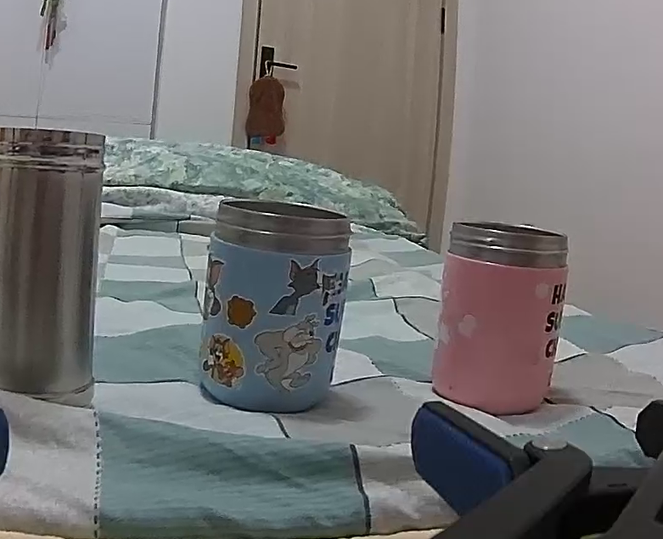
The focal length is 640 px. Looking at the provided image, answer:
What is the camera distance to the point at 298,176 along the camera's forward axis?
1306mm

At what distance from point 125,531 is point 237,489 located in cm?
4.8

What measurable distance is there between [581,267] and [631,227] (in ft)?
0.801

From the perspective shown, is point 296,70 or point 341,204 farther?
point 296,70

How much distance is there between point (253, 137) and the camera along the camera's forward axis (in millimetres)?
2352

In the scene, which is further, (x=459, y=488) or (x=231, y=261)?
(x=231, y=261)

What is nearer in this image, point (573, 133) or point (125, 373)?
point (125, 373)

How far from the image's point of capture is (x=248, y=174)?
3.935 ft

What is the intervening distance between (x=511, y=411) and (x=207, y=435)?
0.672 feet

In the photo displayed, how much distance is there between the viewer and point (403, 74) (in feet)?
8.317

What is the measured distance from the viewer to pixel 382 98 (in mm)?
2520

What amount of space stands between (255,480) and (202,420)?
82 millimetres

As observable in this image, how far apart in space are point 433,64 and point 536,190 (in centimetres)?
76.9

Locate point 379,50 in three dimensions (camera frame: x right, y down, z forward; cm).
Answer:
(21.8, -88.3, 248.2)

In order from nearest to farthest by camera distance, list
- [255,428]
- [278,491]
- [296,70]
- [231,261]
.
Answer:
1. [278,491]
2. [255,428]
3. [231,261]
4. [296,70]

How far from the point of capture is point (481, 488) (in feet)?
0.378

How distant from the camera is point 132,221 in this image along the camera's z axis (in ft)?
3.402

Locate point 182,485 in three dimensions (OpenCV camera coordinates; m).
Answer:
(-0.055, 0.084, 0.230)

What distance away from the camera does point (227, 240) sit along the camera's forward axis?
0.337 metres

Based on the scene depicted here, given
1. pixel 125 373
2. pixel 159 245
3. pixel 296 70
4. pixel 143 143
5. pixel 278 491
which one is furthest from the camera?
pixel 296 70

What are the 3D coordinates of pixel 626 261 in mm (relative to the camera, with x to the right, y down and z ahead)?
(880, -19, 1734)

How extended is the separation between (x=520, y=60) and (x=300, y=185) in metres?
1.374

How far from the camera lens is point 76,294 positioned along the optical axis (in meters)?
0.296
